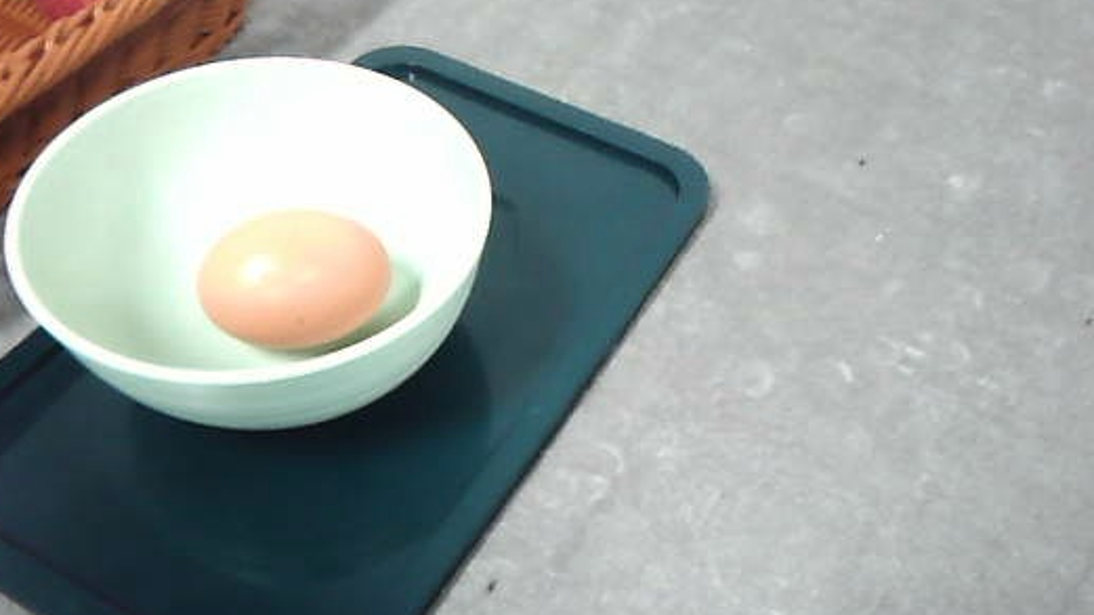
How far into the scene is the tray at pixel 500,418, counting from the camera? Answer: 30.7 centimetres or so.
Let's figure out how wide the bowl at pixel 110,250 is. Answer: That'd be about 12.7 centimetres.
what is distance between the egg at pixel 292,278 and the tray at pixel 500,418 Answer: Roughly 7.7 centimetres in a straight line.
